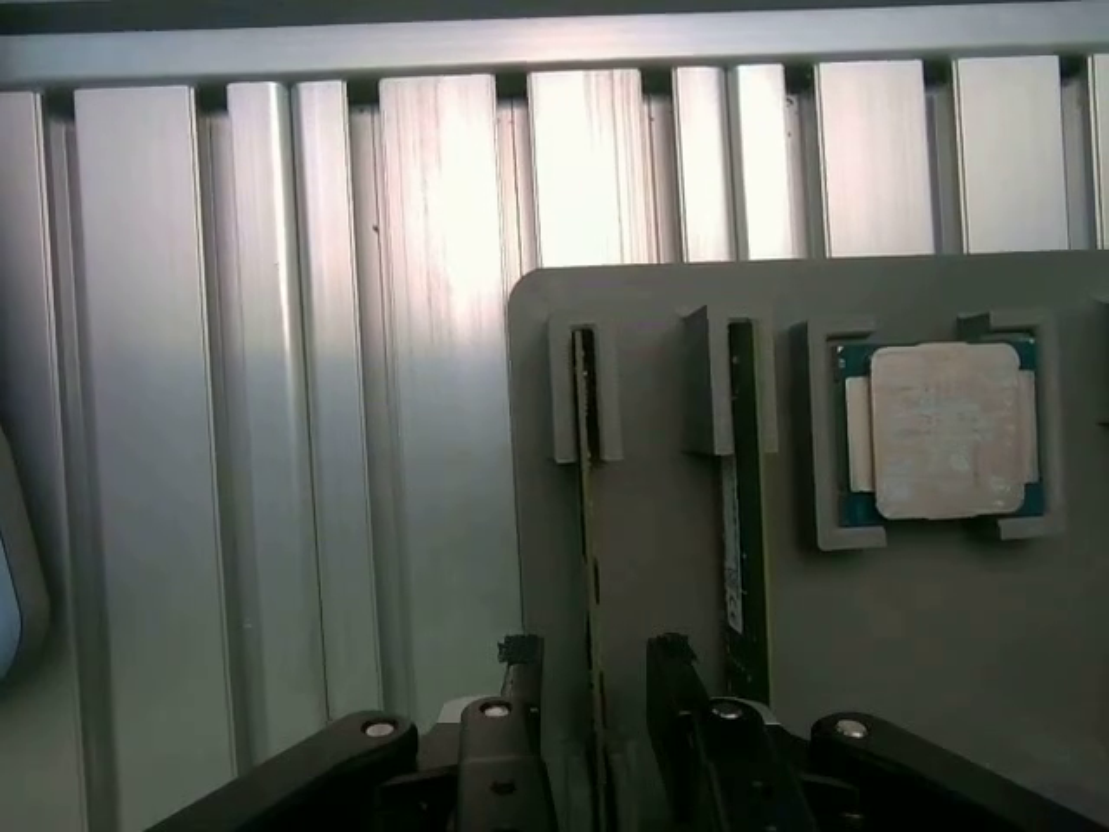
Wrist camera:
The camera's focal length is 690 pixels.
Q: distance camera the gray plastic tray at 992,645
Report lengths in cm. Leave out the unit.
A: 18.0
